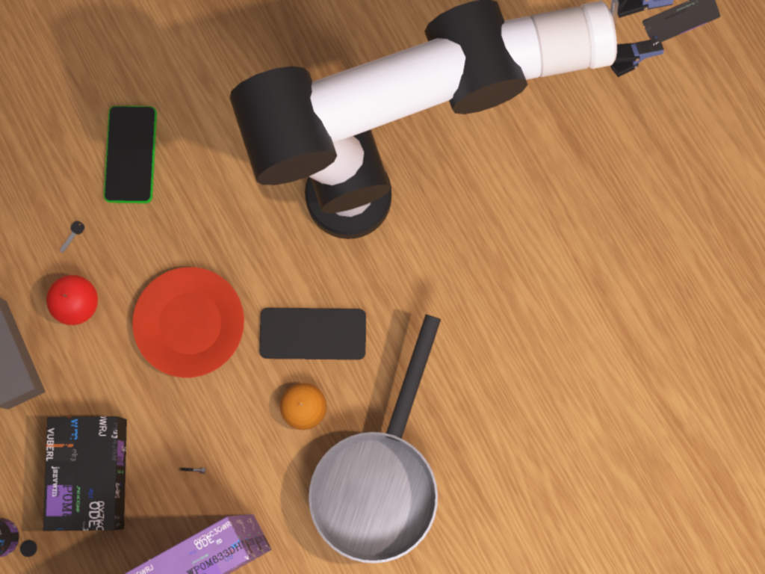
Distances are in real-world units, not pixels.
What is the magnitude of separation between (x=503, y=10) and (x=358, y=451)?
0.69 meters

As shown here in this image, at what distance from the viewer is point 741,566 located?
1.69 metres

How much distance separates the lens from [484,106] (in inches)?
58.19

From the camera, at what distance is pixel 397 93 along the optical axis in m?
1.39

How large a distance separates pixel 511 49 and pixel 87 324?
0.74m

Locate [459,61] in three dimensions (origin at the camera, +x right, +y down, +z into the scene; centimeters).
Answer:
(8.8, -25.9, 141.0)

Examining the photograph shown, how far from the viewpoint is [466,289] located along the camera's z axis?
1.76m

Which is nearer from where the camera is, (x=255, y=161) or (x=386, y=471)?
(x=255, y=161)

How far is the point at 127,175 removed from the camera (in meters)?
1.78

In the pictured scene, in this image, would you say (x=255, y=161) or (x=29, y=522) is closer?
(x=255, y=161)

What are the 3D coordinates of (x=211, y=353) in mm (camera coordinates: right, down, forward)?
(-242, 95, 1733)

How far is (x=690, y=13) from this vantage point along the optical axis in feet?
4.77

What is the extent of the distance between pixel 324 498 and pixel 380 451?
101 millimetres

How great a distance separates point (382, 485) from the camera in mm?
1705

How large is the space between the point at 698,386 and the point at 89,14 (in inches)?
41.14

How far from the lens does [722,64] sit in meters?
1.81

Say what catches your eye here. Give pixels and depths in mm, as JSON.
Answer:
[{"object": "phone", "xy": [312, 333], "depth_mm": 1738}, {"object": "coin", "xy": [28, 548], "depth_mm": 1696}]

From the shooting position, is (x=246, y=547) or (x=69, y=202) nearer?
(x=246, y=547)
